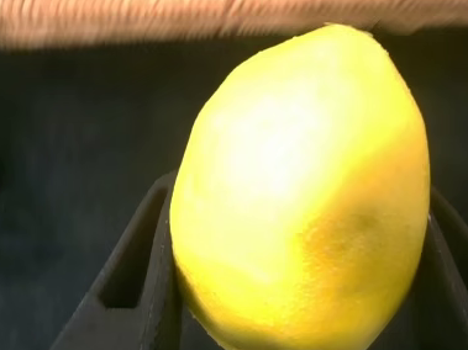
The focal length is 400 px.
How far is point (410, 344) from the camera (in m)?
0.24
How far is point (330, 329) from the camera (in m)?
0.09
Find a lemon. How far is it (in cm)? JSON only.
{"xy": [299, 199], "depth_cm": 8.0}
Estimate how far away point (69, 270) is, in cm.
22.1
